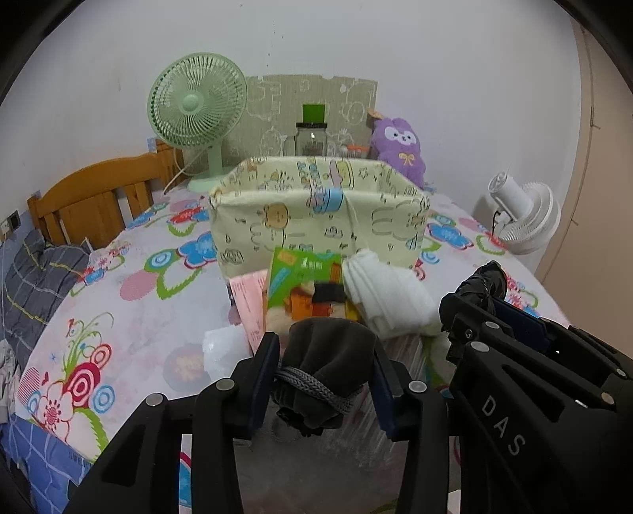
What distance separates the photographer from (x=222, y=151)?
0.585 metres

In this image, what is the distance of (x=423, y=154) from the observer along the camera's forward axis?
2.071 feet

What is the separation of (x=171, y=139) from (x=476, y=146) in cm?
87.9

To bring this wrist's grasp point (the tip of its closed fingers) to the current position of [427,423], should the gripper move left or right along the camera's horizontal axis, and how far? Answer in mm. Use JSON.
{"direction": "right", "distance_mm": 32}

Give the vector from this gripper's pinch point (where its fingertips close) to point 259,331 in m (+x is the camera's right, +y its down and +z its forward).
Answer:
(-0.042, 0.004, 0.035)

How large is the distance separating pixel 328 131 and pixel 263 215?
536mm

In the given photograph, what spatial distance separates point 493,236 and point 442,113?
462 mm

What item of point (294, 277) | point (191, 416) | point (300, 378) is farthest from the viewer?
point (294, 277)

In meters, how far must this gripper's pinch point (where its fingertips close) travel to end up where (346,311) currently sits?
0.041

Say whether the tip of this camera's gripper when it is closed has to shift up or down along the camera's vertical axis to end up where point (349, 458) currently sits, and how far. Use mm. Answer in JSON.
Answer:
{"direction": "down", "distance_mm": 75}

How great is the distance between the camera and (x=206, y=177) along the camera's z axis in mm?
508

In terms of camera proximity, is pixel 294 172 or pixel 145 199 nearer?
pixel 294 172

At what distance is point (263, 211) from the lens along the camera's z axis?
184 millimetres

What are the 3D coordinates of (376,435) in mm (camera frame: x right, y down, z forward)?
(36, 101, 128)

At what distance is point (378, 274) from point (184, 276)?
210 millimetres

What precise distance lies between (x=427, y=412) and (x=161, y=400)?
88 mm

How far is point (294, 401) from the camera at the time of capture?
0.095 meters

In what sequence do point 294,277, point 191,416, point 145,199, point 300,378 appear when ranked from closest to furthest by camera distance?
point 191,416, point 300,378, point 294,277, point 145,199

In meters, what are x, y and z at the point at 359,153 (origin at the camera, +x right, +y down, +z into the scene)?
(0.098, -0.304, 0.541)

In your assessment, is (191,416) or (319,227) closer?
(191,416)

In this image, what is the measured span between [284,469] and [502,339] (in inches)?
5.20

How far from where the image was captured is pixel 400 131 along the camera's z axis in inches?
20.66

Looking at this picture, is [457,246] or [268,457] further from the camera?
[457,246]

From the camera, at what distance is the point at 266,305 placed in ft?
0.508

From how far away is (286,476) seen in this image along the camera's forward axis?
0.345ft

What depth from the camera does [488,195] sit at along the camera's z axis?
0.721 m

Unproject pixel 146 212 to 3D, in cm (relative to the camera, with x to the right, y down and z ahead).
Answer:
(-36.5, -13.6, 40.7)
